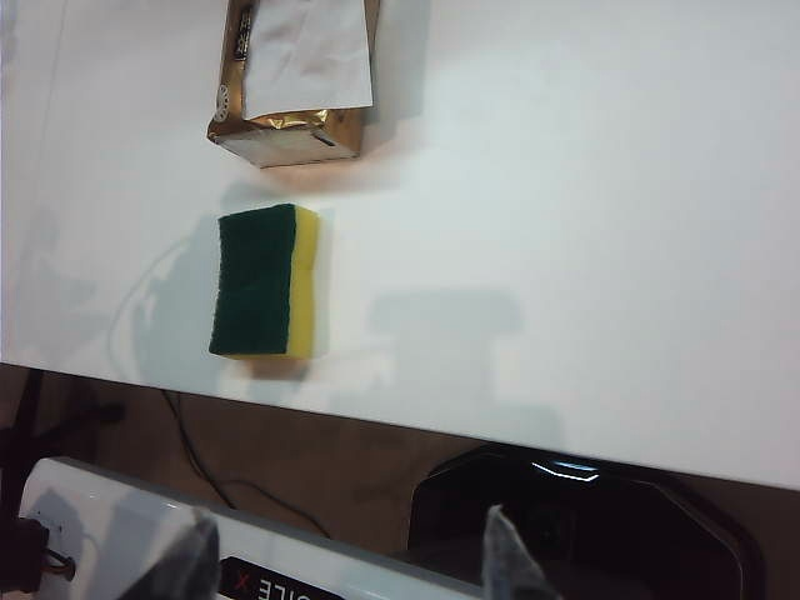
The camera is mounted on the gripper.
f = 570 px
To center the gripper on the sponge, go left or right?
left

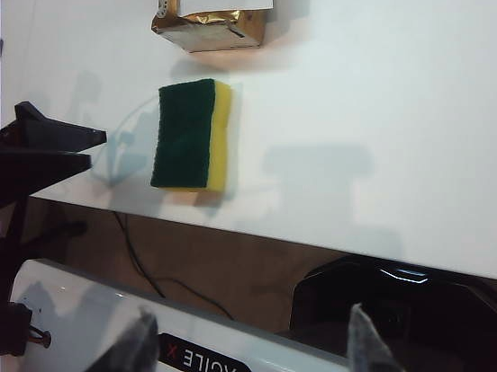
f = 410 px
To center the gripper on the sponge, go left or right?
left

